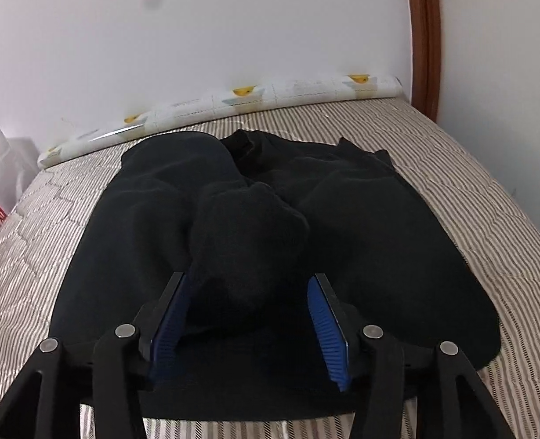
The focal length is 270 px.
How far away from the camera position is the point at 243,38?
0.466 meters

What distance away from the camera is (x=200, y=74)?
0.501 meters

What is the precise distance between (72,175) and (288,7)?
578 mm

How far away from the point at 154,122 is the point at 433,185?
0.518 metres

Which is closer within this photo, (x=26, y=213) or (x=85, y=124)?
(x=26, y=213)

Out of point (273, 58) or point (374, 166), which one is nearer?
point (374, 166)

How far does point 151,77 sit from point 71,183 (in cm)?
28.1

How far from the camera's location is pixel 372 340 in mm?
71

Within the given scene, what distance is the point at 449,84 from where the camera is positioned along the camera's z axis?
46.8cm

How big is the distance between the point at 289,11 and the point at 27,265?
2.198 feet

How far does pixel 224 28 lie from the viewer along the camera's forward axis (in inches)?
17.52

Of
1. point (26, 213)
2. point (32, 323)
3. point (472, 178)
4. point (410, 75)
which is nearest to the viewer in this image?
point (32, 323)

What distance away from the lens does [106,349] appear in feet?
0.194

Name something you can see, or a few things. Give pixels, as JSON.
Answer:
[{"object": "black garment", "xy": [353, 244]}, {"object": "striped mattress", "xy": [516, 244]}]

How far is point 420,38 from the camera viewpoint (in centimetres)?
46.0

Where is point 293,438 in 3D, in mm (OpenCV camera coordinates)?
(19, 149, 139)

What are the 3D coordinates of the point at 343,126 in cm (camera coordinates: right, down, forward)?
(13.1, -16.1, 44.3)

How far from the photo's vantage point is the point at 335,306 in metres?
0.090
